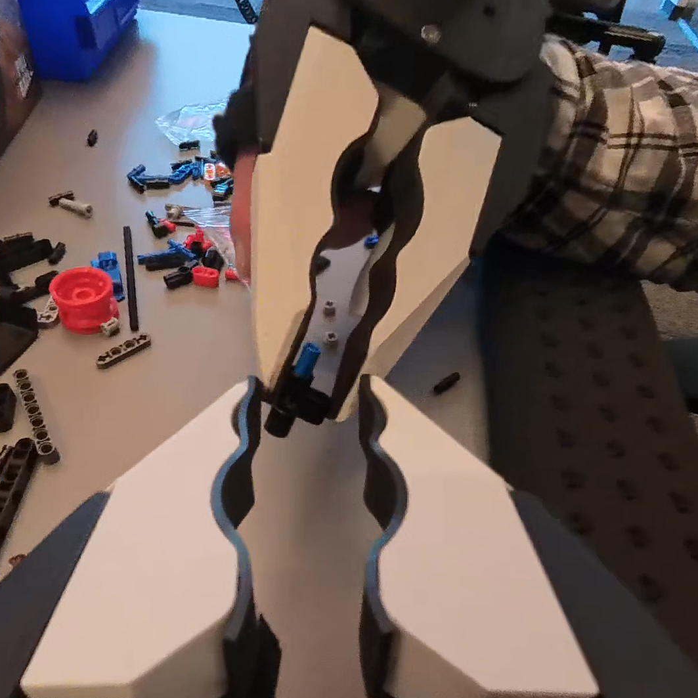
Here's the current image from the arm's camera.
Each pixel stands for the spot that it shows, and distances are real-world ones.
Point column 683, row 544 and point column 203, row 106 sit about 45 cm from each other.
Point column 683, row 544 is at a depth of 21 cm.
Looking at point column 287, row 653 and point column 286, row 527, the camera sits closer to point column 287, row 653.
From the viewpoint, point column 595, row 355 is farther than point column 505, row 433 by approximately 4 cm.
